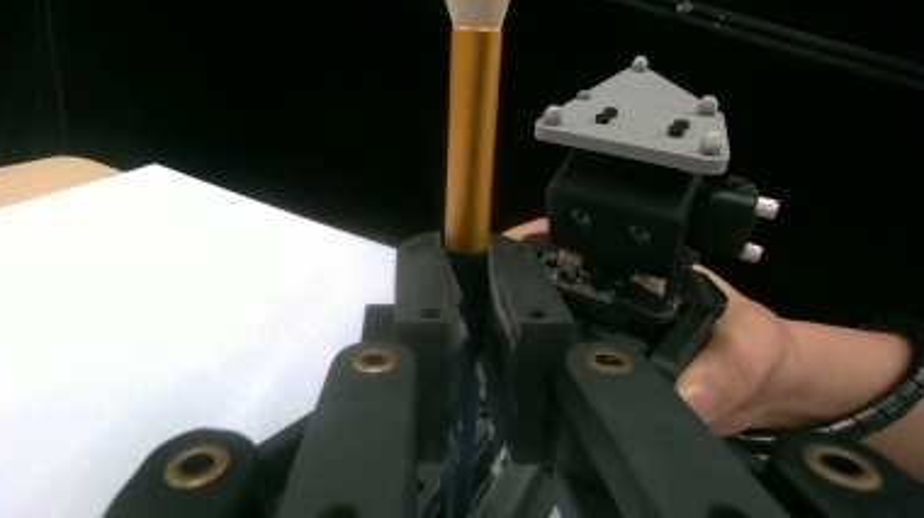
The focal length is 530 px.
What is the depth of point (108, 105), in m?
1.335
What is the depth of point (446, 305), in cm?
8.4
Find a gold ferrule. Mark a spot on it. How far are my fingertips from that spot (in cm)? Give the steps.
Where the fingertips would meet: pixel (456, 280), depth ≈ 11.4 cm
Gold ferrule: pixel (472, 40), depth ≈ 8.9 cm
Forward = object depth − fingertip depth = 8.9 − 11.4 = -2.5 cm
Right of the fingertips ≈ 0.1 cm
Down from the fingertips ≈ -4.2 cm
Total distance = √(forward² + right² + down²) = √((-2.5)² + 0.1² + (-4.2)²) = 4.9 cm
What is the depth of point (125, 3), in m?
1.244
